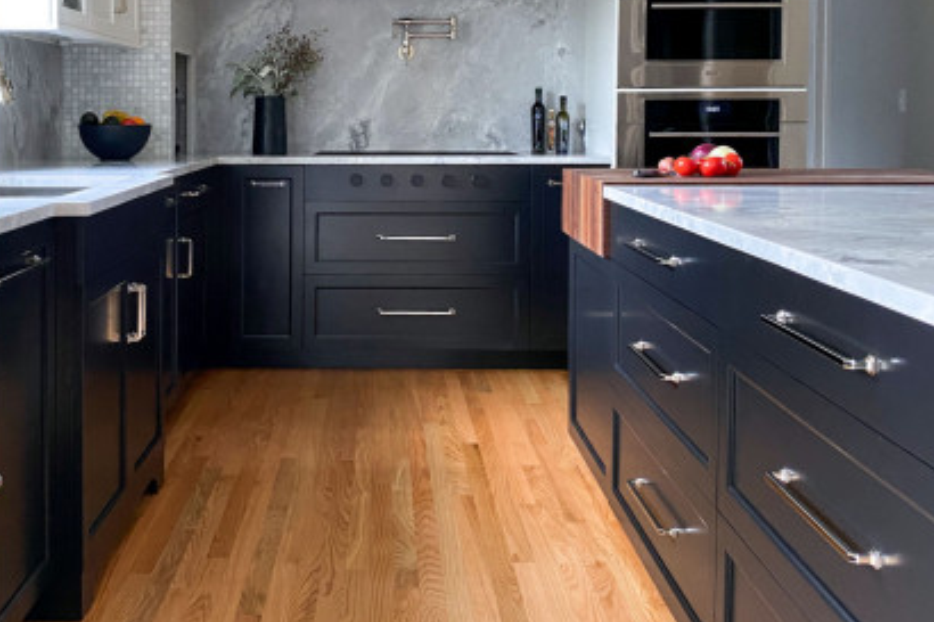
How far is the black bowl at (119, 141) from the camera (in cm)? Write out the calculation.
Edges: (79, 136), (150, 136)
True size ≈ 25.8 cm
Size in the image = 150 - 79 = 71 px
Focal length ≈ 1110 px
Distance = focal length * true size / size in the image = 1110 * 25.8 / 71 = 403.4 cm
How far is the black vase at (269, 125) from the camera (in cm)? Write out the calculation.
Edges: (270, 94), (270, 156)
True size ≈ 27.3 cm
Size in the image = 156 - 94 = 62 px
Distance = focal length * true size / size in the image = 1110 * 27.3 / 62 = 488.8 cm
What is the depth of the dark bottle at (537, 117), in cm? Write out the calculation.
Edges: (538, 87), (538, 155)
True size ≈ 30.4 cm
Size in the image = 155 - 87 = 68 px
Distance = focal length * true size / size in the image = 1110 * 30.4 / 68 = 496.2 cm
